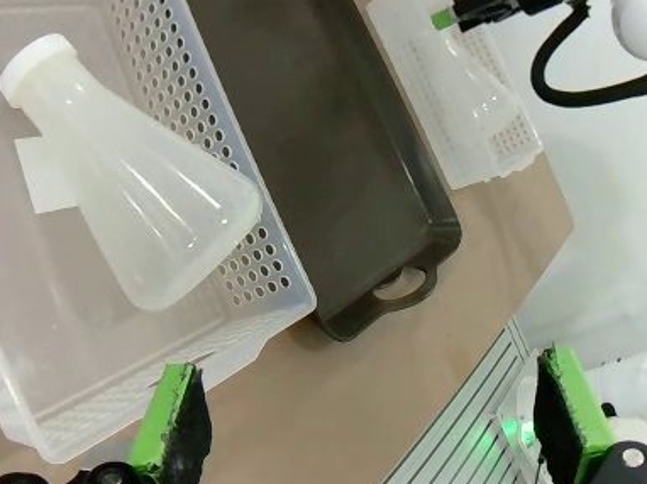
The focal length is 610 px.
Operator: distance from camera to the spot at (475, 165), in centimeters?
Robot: Roughly 73.1cm
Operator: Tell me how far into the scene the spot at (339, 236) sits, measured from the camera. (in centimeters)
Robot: Roughly 57.3cm
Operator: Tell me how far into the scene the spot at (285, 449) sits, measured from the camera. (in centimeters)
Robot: Roughly 44.5cm
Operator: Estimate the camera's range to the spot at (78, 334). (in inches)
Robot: Roughly 13.9in
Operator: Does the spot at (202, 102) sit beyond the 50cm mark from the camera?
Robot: No
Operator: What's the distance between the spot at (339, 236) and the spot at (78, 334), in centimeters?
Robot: Roughly 28.2cm
